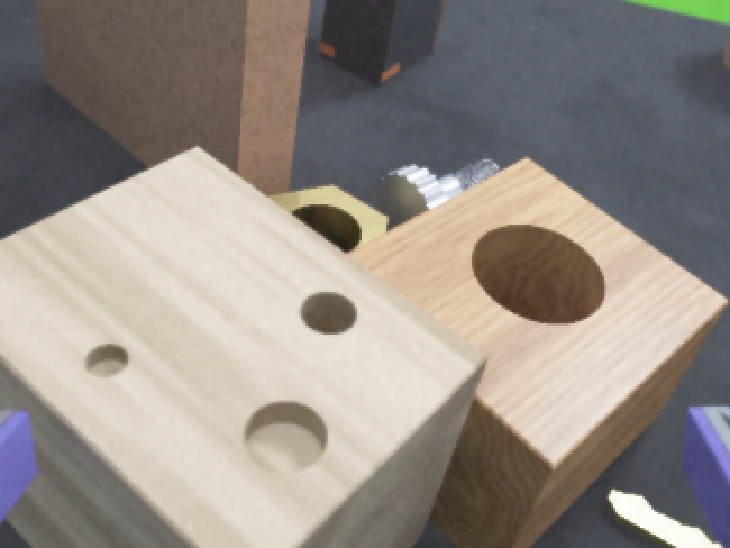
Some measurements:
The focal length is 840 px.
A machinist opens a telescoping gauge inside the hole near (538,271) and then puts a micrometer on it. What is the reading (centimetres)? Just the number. 3.0
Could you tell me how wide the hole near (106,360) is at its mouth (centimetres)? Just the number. 0.6
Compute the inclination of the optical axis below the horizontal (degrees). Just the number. 45
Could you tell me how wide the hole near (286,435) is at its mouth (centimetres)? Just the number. 1.2
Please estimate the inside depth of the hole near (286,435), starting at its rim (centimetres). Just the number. 0.6
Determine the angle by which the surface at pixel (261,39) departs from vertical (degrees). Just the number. 0
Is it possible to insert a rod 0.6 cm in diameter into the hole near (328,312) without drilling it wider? Yes
